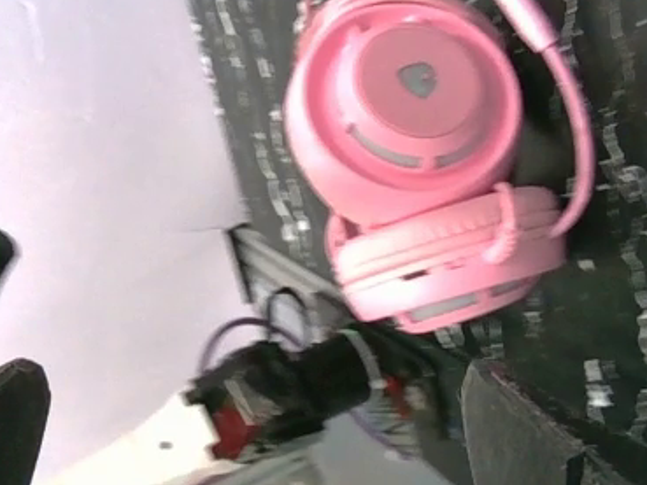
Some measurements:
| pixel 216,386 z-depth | 56.5cm |
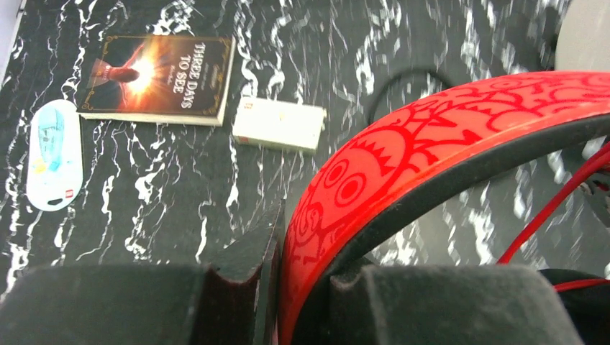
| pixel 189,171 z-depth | 42.8cm |
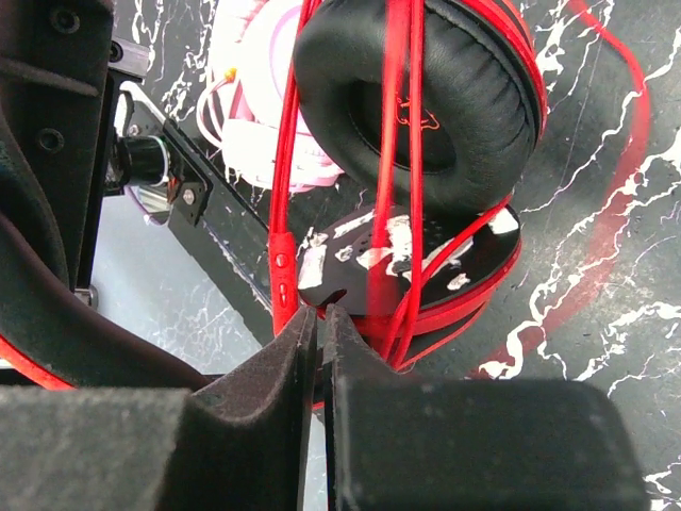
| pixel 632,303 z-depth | 29.6cm |
